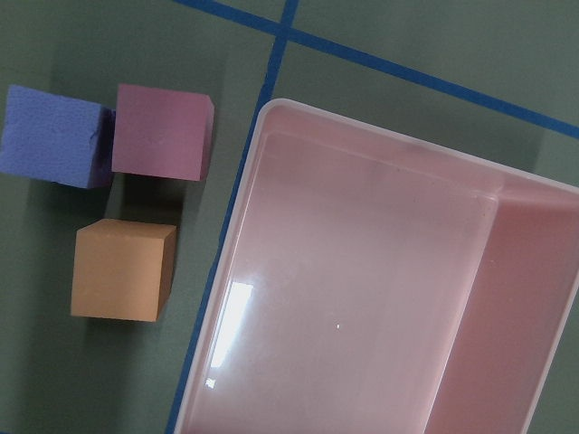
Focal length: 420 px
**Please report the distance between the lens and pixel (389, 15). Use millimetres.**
~352mm

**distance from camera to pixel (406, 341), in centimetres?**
~39.1cm

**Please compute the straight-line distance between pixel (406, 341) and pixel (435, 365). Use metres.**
~0.039m

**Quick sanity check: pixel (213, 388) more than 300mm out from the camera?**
Yes

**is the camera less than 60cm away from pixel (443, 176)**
Yes

